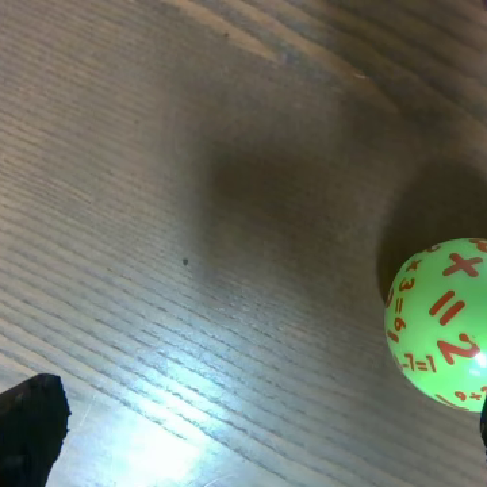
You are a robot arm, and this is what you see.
Suppose the green numbered ball gets flicked horizontally so it leaves the picture as soon as possible. Does it go left or right? Answer: right
A hand reaching in from which edge of the photo is less likely to knock the green numbered ball, left or right? Answer: left
